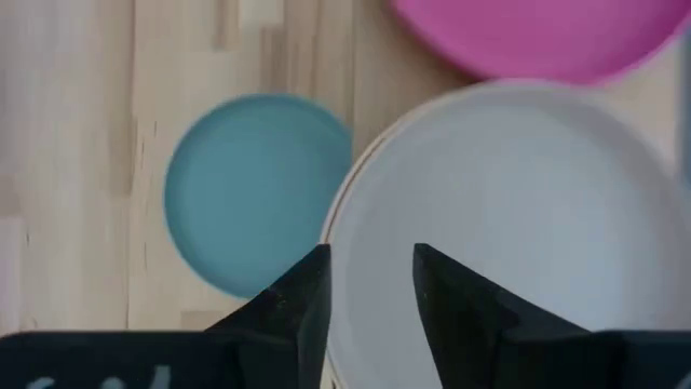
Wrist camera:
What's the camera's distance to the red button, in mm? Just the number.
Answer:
not in view
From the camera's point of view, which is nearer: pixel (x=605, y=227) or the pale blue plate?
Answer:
pixel (x=605, y=227)
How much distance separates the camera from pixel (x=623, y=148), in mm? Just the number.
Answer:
174
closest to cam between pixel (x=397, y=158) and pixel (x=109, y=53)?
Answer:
pixel (x=397, y=158)
